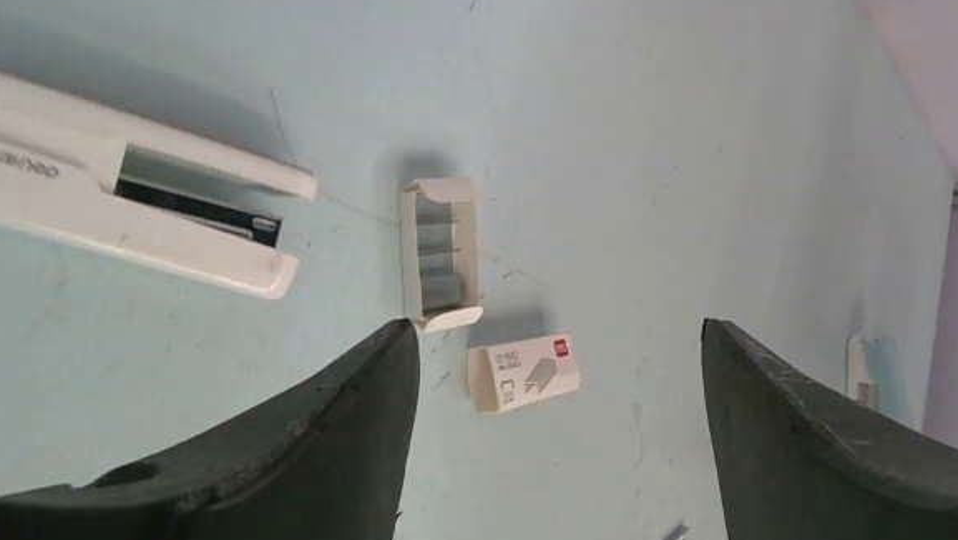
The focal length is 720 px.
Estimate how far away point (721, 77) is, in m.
0.494
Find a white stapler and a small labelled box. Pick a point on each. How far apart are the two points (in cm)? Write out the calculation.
White stapler: pixel (17, 166), depth ≈ 18.1 cm
Small labelled box: pixel (520, 371), depth ≈ 32.8 cm
Offset in the image plane ≈ 14.2 cm
Depth offset = 32.8 − 18.1 = 14.7 cm
Total distance = √(offset in the image plane² + depth offset²) = √(14.2² + 14.7²) = 20.4 cm
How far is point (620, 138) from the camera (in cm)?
41.4
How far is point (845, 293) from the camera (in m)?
0.682
